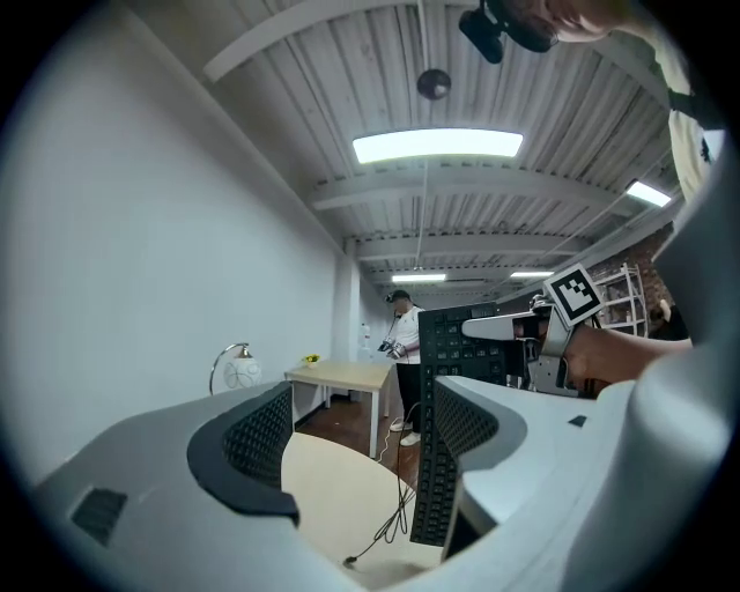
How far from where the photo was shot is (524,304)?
4932mm

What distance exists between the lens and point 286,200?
1.646 metres

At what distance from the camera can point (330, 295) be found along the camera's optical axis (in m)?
2.883

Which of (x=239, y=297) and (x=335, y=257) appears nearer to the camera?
(x=239, y=297)

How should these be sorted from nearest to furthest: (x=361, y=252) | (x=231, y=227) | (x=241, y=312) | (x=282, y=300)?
(x=231, y=227)
(x=241, y=312)
(x=282, y=300)
(x=361, y=252)

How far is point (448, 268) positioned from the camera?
4.898m

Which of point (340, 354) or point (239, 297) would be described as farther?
point (340, 354)

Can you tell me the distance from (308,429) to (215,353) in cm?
154.0

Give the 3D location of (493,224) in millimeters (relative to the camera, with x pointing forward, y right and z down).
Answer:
(2731, 2307, -1309)

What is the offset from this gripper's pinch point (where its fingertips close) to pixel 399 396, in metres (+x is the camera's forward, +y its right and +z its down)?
(2.980, 0.577, 1.916)

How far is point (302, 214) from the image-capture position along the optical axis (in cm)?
197.7

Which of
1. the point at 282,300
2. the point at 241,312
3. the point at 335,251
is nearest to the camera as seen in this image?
the point at 241,312

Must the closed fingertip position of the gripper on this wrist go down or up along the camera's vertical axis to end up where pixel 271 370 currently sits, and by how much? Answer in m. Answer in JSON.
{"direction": "down", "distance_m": 0.677}

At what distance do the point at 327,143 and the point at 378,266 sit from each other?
375.6 cm

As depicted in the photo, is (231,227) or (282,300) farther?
(282,300)

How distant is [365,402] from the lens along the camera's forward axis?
9.057 ft

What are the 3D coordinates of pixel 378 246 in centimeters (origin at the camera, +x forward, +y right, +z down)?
(348.9, 19.0, -98.4)

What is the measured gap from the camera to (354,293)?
3298 millimetres

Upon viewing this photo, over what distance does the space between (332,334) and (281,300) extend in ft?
4.757

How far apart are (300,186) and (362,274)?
308.2 cm

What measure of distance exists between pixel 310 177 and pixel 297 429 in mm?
3112

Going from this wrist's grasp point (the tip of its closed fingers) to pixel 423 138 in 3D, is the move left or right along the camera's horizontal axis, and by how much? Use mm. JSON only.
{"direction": "right", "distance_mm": 344}

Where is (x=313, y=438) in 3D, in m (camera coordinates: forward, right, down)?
(0.613, -0.241, 0.627)

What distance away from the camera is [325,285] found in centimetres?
269.3

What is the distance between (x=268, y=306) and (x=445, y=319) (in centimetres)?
162.2

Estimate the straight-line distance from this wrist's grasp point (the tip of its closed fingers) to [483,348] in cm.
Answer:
19.0

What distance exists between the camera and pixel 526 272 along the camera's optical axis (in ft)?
11.090
